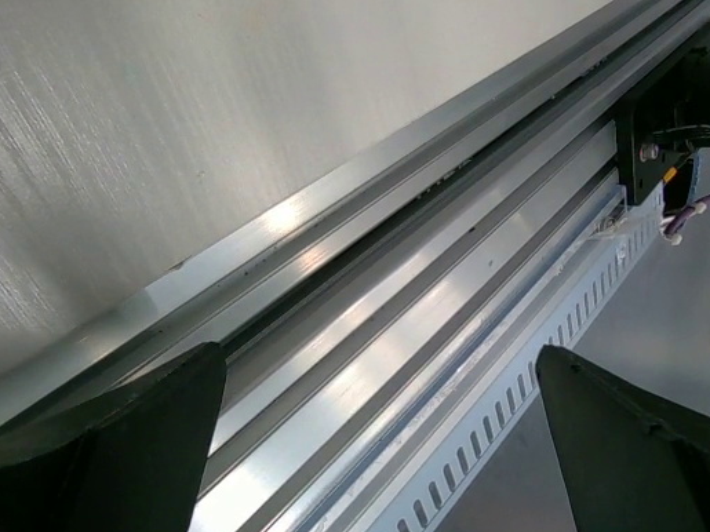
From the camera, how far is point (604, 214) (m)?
0.318 m
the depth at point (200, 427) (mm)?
132 mm
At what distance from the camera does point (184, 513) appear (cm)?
12.1 cm
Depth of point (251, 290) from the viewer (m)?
0.175 m
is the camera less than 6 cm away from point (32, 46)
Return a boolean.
False
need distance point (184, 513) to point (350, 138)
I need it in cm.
11.9 cm
